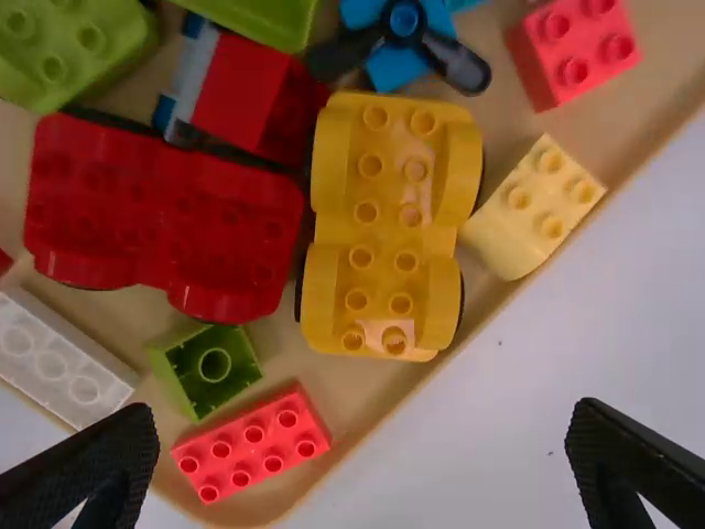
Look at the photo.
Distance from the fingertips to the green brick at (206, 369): 9.9 cm.
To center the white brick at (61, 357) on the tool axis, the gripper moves 12.3 cm to the left and 3.6 cm down.
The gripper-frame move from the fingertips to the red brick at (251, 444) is 4.8 cm to the left, 7.5 cm down and 6.1 cm forward.
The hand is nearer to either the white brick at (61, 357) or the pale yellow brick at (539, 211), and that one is the pale yellow brick.
